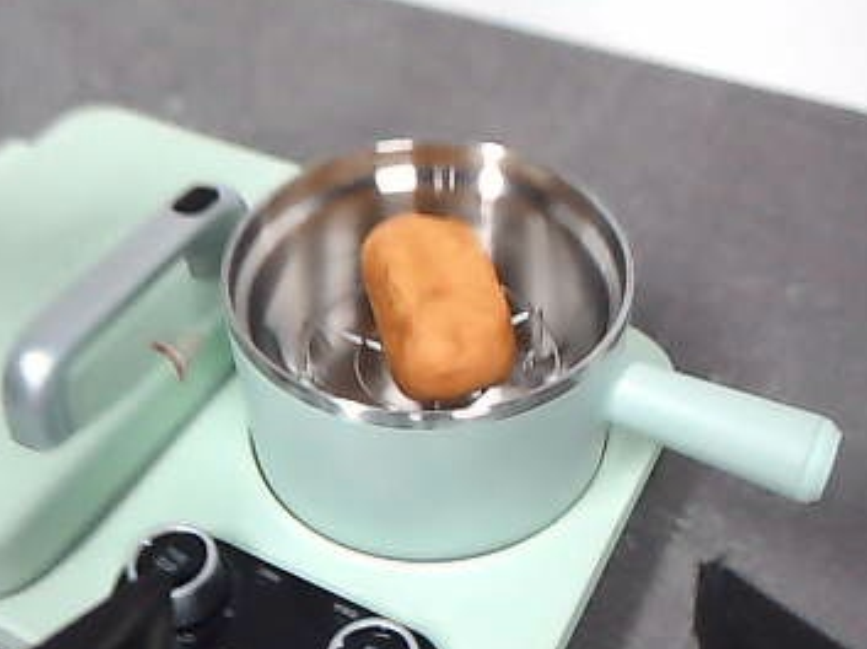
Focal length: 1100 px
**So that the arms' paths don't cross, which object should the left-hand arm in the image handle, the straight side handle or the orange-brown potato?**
the orange-brown potato

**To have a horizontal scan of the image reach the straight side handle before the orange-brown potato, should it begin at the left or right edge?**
right

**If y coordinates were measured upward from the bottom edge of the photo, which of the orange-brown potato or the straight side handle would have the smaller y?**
the straight side handle

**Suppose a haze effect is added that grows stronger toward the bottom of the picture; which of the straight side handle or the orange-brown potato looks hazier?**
the straight side handle

